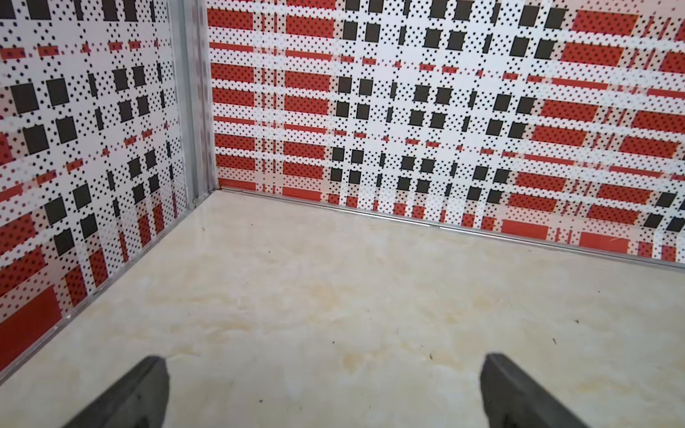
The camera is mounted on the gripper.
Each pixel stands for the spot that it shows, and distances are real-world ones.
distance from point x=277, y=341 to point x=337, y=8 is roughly 39 cm
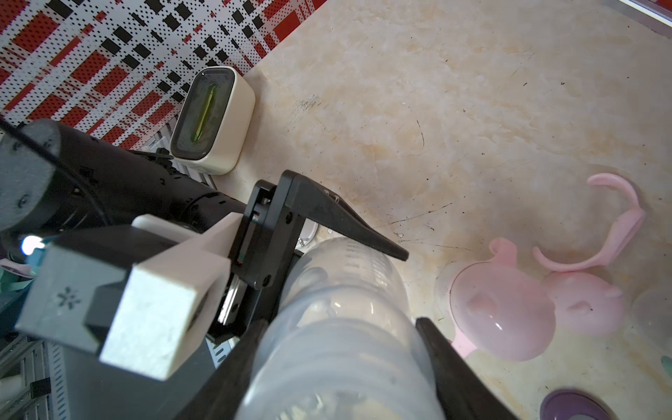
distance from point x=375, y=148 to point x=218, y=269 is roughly 37 cm
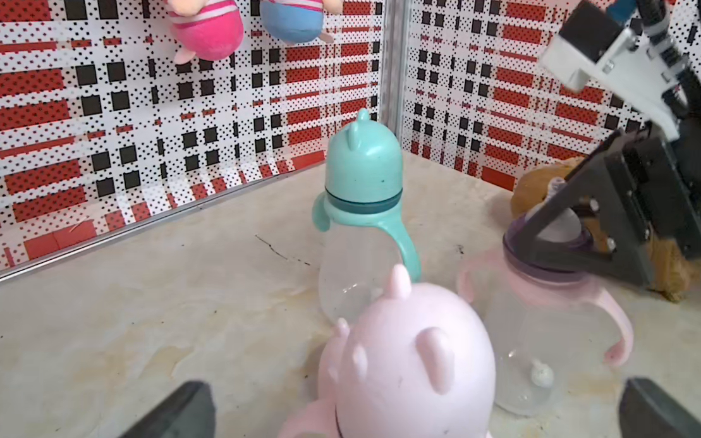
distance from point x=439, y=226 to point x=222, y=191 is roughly 33 cm
